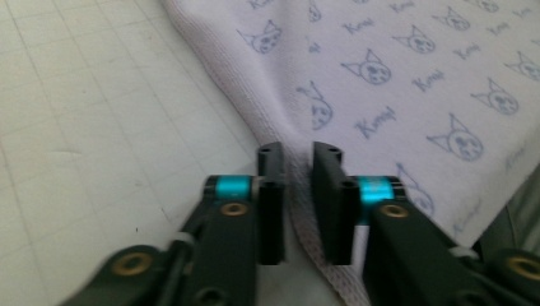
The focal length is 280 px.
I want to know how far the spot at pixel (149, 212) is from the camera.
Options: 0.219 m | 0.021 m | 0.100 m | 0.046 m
0.100 m

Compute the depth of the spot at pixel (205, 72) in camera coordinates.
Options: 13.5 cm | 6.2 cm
13.5 cm

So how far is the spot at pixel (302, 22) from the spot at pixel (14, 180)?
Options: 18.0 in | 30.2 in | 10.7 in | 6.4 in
6.4 in

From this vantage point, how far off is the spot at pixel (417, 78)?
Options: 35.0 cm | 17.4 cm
17.4 cm

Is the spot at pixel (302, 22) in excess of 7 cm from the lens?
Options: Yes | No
Yes

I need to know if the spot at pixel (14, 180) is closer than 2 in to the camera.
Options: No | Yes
No

